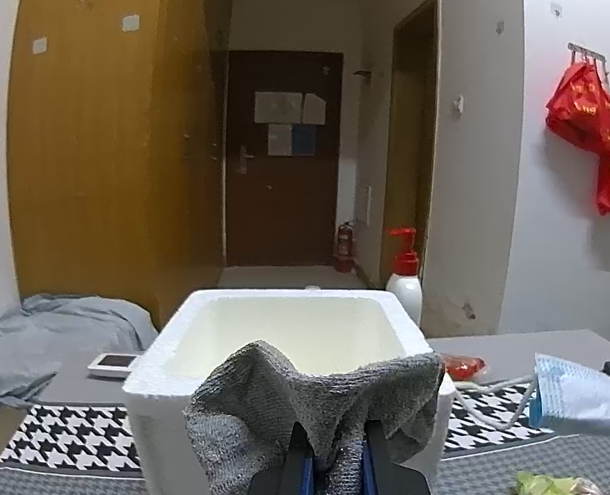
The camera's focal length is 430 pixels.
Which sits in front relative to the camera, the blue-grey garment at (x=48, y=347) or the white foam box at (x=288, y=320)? Closer: the white foam box
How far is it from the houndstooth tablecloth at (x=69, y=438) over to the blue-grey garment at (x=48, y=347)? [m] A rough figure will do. Around 0.89 m, point to point.
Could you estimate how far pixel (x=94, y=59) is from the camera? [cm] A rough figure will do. 127 cm or so.
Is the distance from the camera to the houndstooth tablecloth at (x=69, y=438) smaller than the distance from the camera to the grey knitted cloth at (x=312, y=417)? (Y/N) N
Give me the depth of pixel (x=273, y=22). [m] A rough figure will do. Looks like 3.67 m.
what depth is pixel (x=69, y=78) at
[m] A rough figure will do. I'd say 1.28 m.
